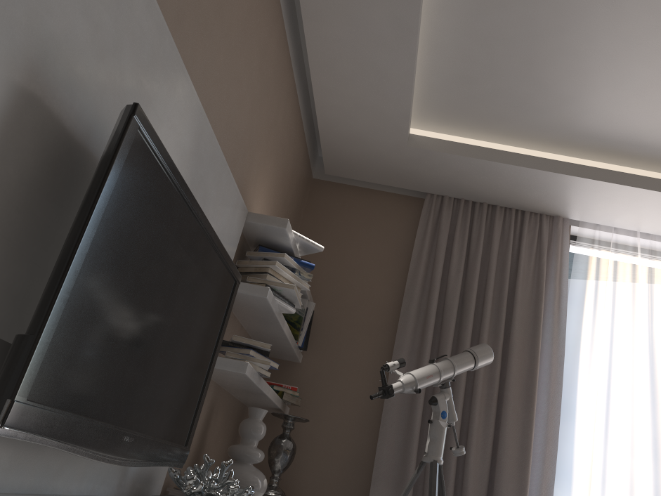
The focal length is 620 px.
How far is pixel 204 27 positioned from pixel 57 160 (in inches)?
35.7

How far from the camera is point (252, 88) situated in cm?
270

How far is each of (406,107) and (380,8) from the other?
72 cm

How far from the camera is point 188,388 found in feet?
6.71

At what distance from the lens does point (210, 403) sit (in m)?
2.97

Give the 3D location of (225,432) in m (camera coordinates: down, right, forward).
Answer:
(0.97, -0.55, 3.33)

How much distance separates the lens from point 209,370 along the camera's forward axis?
2.22 meters

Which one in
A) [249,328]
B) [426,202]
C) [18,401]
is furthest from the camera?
[426,202]

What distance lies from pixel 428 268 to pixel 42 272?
2.88 meters

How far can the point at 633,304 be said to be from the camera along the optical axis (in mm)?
3805

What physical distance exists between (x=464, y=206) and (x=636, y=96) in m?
1.38

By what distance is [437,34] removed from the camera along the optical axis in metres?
3.03

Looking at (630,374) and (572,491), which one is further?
(630,374)

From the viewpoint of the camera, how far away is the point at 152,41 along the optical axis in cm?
168

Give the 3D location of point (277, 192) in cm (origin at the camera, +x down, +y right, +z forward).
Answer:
(-31, -29, 345)

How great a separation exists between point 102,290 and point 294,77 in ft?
7.33

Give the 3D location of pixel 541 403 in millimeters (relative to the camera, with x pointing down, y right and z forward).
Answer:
(929, 1250, 3566)

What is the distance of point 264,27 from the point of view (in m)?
2.70

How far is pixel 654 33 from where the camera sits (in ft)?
8.73

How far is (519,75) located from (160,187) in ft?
7.36

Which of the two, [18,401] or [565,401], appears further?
[565,401]

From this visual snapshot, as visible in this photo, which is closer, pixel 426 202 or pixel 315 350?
pixel 315 350

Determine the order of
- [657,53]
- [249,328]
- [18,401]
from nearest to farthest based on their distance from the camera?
[18,401]
[657,53]
[249,328]
